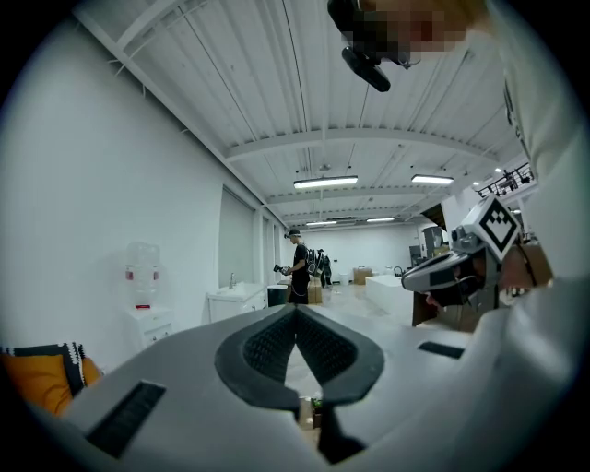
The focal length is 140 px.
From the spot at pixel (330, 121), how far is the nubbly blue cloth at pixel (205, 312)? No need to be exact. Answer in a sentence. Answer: I can't tell, because I don't see any nubbly blue cloth.
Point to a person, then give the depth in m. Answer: (298, 267), 2.3 m
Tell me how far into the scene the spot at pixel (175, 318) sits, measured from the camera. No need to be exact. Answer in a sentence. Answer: Relative to the camera, the spot at pixel (175, 318) sits at a depth of 1.1 m.
